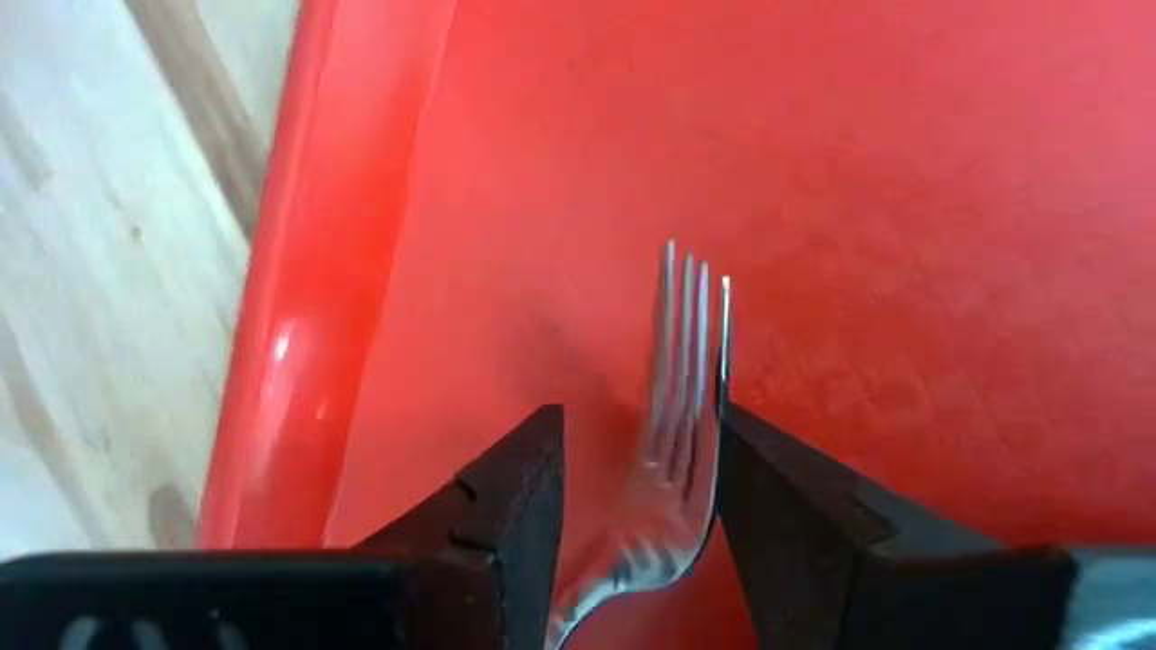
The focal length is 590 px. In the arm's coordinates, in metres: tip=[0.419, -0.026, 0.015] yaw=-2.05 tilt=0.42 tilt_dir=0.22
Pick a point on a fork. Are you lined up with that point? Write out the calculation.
Fork: pixel (672, 425)
Going straight down, the gripper lands at: (656, 413)
Gap right in the picture ≈ 0.003 m
Gap up in the picture ≈ -0.002 m
Picture right, in the arm's axes = (cos(yaw), sin(yaw)) = (cos(-2.05), sin(-2.05)) = (-0.461, -0.887)
Picture up, in the arm's axes = (-sin(yaw), cos(yaw)) = (0.887, -0.461)
Move = gap right · picture right + gap up · picture up = 0.003 · (-0.461, -0.887) + (-0.002) · (0.887, -0.461) = (-0.003, -0.002) m
New position = tip + move = (0.419, -0.026) + (-0.003, -0.002) = (0.416, -0.028) m
Length of the move = √((-0.003)² + (-0.002)²) = 0.004 m
Lined up (within 0.02 m)? 0.004 < 0.02, so yes
